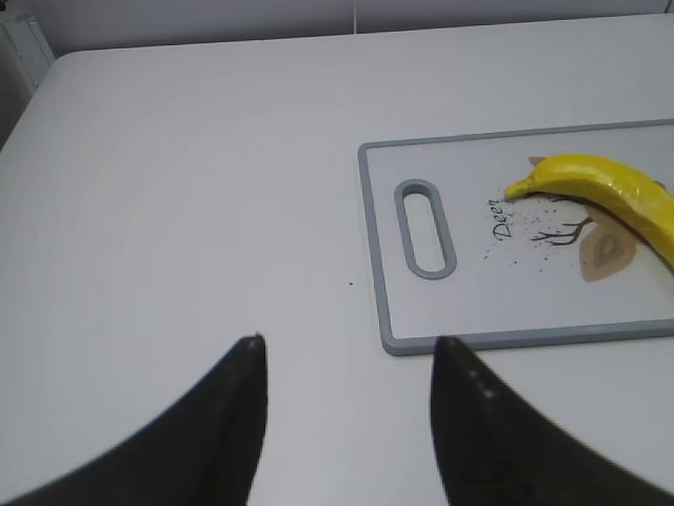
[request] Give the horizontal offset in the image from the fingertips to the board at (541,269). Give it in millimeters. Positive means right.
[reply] +150
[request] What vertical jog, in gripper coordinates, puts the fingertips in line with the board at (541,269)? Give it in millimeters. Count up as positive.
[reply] -88
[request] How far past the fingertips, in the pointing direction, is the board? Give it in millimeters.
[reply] 262
